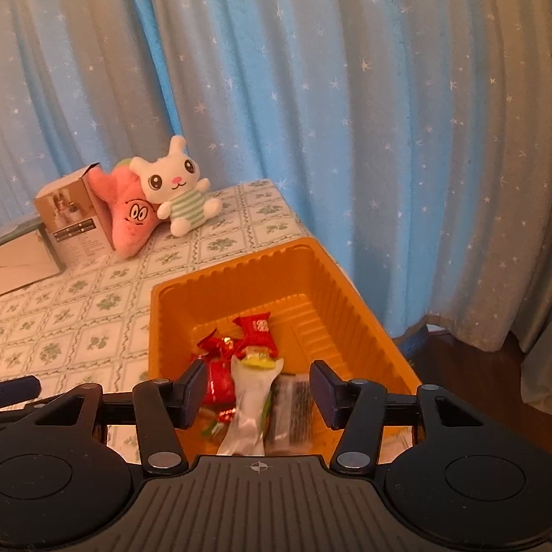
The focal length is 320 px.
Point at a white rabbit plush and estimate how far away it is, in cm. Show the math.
Pixel: (172, 183)
Opposite edges: (148, 202), (199, 172)
Size in pixels = √((199 - 148)² + (202 - 172)²) = 59 px
Actual size ≈ 11.4 cm
Depth = focal length · actual size / size in pixels = 320 · 11.4 / 59 = 61.8 cm
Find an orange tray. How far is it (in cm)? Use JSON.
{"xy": [320, 317], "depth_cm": 38.2}
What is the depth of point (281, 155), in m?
0.80
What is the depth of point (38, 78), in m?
0.66
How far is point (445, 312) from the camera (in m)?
1.11
